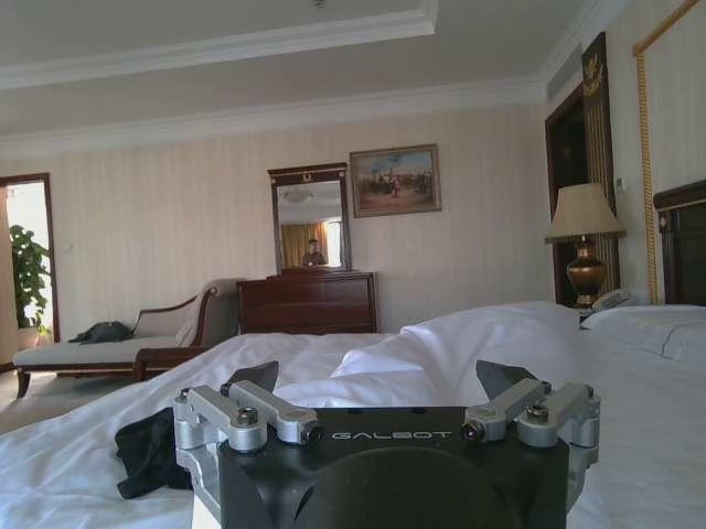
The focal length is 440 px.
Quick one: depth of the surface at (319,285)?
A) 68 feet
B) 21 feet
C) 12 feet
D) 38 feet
C

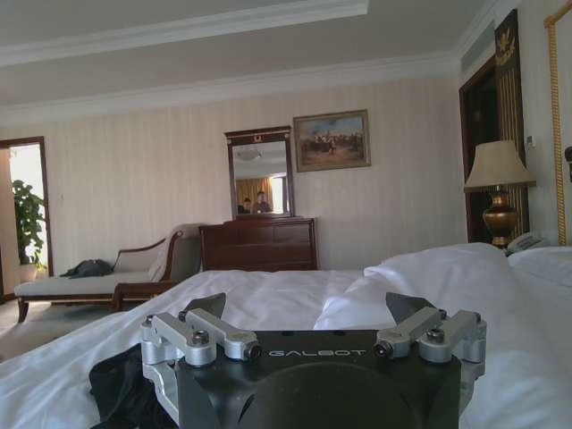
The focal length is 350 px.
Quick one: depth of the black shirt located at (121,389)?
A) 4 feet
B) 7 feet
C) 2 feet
C

